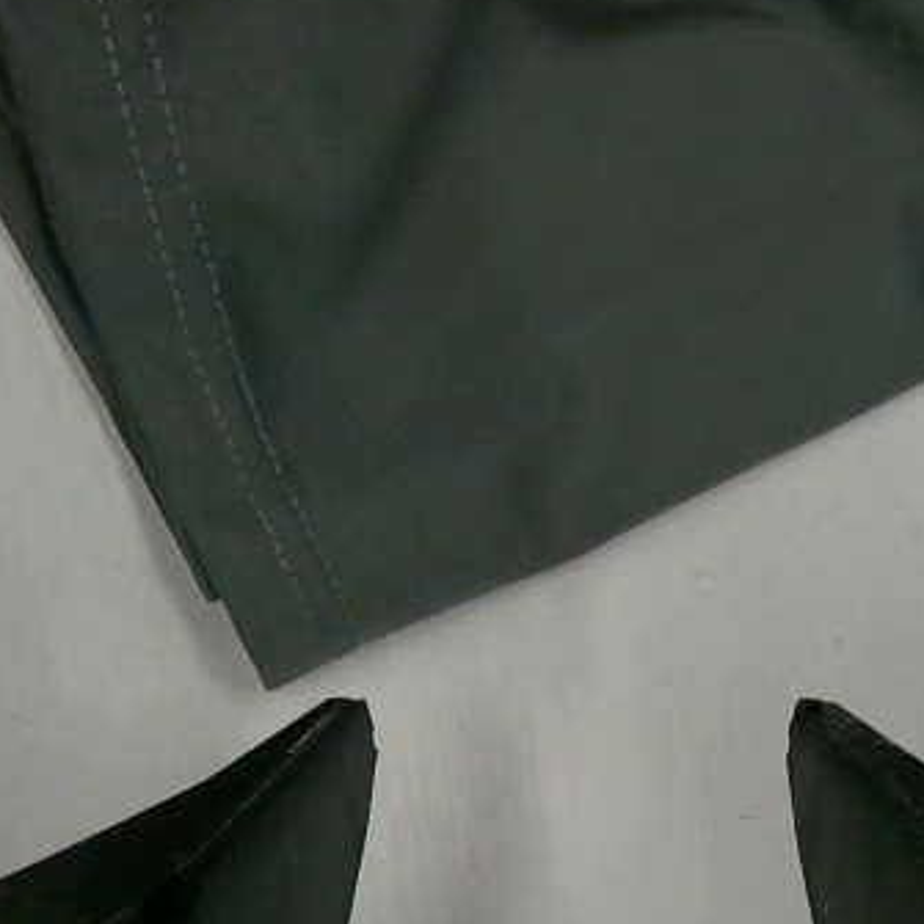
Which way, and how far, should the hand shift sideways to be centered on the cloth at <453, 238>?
Probably 2.3 centimetres left.
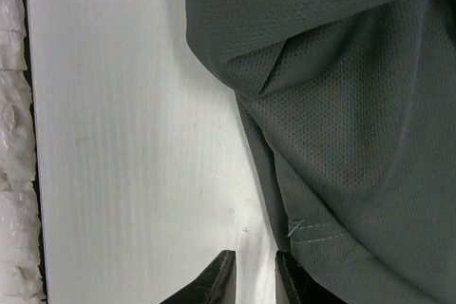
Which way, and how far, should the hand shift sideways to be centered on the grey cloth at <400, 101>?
Probably 5.2 centimetres right.
